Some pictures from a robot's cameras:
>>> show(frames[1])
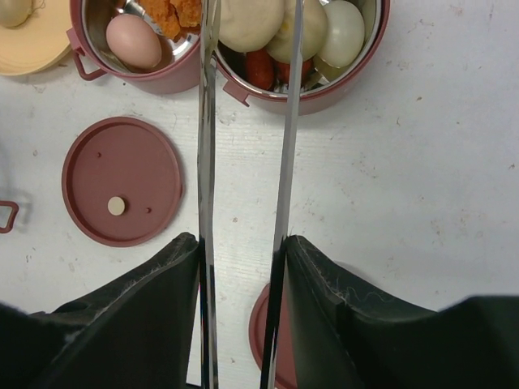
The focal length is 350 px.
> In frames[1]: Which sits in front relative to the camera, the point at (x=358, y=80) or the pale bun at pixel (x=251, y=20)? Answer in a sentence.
The closer one is the pale bun at pixel (x=251, y=20).
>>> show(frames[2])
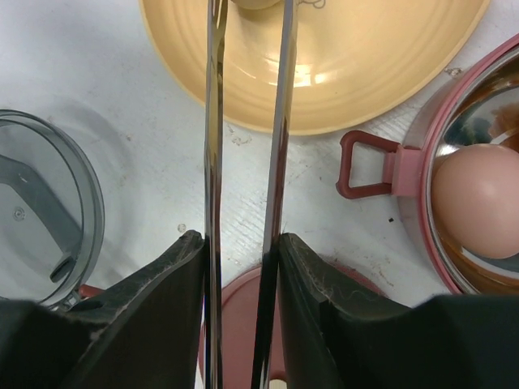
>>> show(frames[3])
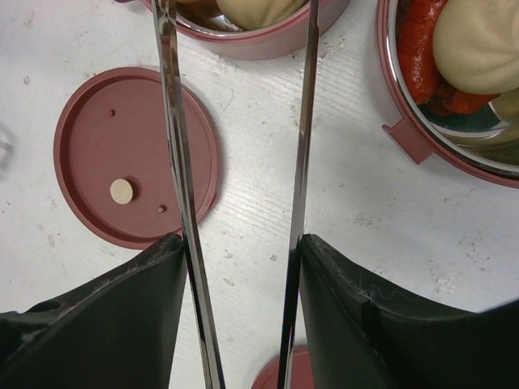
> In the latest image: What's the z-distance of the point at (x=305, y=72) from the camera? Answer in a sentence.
Its depth is about 9.7 inches.
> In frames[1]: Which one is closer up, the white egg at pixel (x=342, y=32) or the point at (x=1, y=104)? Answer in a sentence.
Pretty sure it's the white egg at pixel (x=342, y=32).
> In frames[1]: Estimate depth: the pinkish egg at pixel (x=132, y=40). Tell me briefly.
Roughly 13.5 inches from the viewpoint.
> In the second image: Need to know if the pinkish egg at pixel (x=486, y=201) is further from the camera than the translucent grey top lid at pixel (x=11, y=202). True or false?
false
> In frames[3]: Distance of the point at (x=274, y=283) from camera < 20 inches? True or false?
true
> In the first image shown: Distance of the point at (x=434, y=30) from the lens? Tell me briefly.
13.5 inches, roughly.
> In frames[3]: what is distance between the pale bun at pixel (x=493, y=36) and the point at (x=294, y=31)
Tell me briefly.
Approximately 3.8 inches.
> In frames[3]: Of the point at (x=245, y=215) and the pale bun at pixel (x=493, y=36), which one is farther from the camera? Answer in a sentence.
I think the point at (x=245, y=215).
